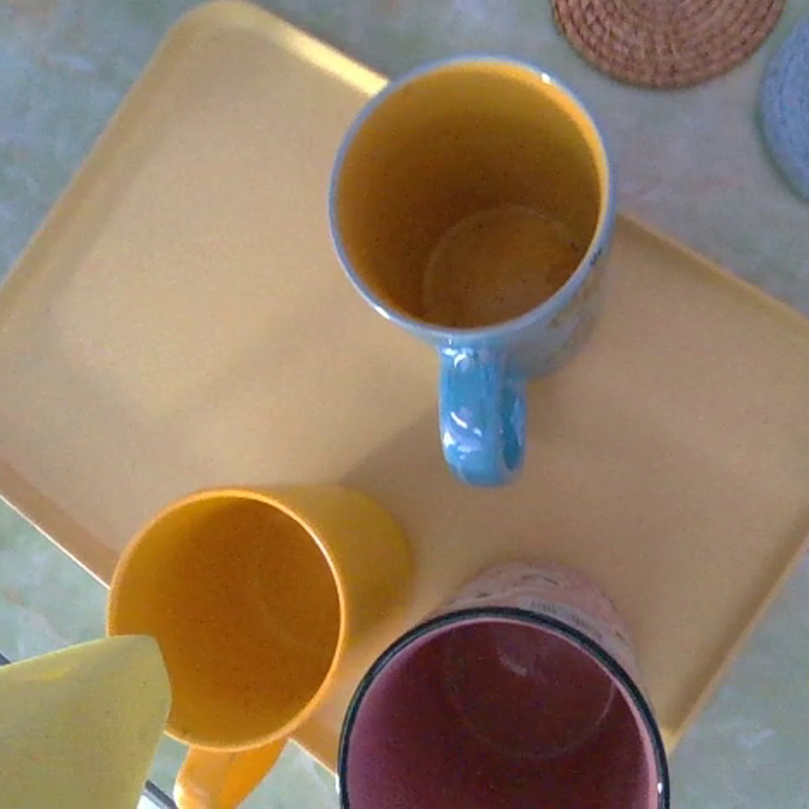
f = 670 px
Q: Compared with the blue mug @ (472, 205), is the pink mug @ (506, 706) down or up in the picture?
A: down
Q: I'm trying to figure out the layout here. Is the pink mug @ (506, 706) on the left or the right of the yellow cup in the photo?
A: right
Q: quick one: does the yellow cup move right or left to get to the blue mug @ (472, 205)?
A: right
